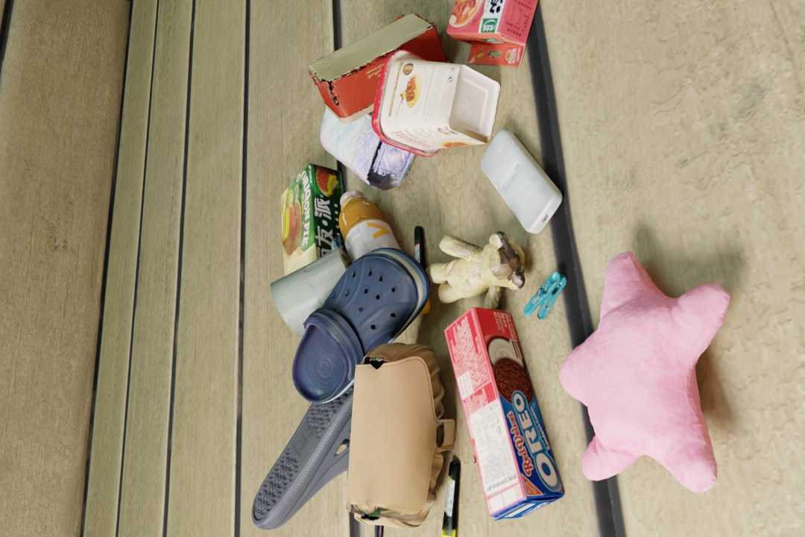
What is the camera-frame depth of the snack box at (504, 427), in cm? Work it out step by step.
Opposite edges: (477, 307), (529, 513)
True size across the view ≈ 21.6 cm
Size in pixels = √((529 − 477)² + (513 − 307)²) = 212 px
Focal length ≈ 680 px
Depth = focal length × true size ÷ size in pixels = 680 × 21.6 ÷ 212 = 69.3 cm
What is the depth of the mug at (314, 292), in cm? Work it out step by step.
Opposite edges: (344, 250), (290, 329)
True size across the view ≈ 13.1 cm
Size in pixels = √((344 − 290)² + (329 − 250)²) = 96 px
Depth = focal length × true size ÷ size in pixels = 680 × 13.1 ÷ 96 = 92.8 cm
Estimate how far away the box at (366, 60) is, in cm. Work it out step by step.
Opposite edges: (322, 96), (439, 36)
True size across the view ≈ 17.3 cm
Size in pixels = √((439 − 322)² + (96 − 36)²) = 131 px
Depth = focal length × true size ÷ size in pixels = 680 × 17.3 ÷ 131 = 89.8 cm
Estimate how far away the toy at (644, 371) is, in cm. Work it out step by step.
Opposite edges: (627, 251), (625, 469)
True size across the view ≈ 18.0 cm
Size in pixels = √((627 − 625)² + (469 − 251)²) = 218 px
Depth = focal length × true size ÷ size in pixels = 680 × 18.0 ÷ 218 = 56.1 cm
